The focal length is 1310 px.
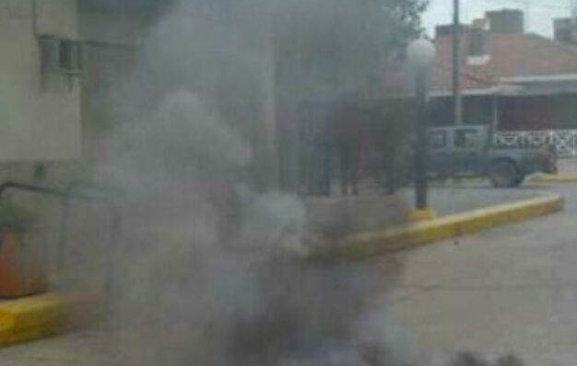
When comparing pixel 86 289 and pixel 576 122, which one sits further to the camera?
pixel 576 122

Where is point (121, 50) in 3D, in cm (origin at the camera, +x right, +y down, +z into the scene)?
(-87, -69, 684)

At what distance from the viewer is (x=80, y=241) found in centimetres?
843

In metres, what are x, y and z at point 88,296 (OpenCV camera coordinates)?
(-1.24, 0.71, 8.14)

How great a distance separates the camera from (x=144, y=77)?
5.82m

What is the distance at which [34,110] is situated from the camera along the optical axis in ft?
42.2

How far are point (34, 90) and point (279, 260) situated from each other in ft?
25.4

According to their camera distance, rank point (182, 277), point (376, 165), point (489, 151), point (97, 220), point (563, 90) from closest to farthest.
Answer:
point (376, 165) < point (182, 277) < point (97, 220) < point (489, 151) < point (563, 90)

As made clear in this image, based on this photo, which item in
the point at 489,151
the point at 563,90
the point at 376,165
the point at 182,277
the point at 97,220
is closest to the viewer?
the point at 376,165

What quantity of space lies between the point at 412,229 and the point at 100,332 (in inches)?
84.0

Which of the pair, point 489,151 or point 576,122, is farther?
point 576,122

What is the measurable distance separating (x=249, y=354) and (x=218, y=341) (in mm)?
191

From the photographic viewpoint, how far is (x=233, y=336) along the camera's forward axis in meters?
5.65

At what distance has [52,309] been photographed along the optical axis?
860cm

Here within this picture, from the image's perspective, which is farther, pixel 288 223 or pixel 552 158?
pixel 552 158

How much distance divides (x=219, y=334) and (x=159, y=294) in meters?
0.74

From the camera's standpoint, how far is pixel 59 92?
11.7 meters

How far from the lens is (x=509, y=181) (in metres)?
27.8

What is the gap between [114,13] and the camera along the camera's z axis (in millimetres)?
6473

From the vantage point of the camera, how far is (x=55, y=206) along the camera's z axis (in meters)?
10.0

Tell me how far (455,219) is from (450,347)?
7.92 meters

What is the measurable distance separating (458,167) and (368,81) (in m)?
22.4

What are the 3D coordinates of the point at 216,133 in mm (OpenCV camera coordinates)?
(-298, -205, 5409)
